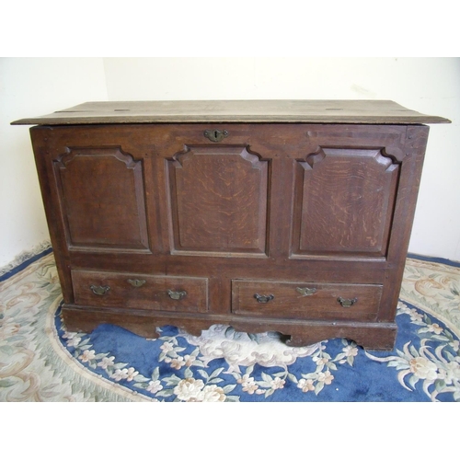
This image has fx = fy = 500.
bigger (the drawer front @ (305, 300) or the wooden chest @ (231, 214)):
The wooden chest
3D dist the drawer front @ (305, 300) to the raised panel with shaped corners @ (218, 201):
50 cm
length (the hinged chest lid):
155 cm
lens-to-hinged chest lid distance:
181 cm
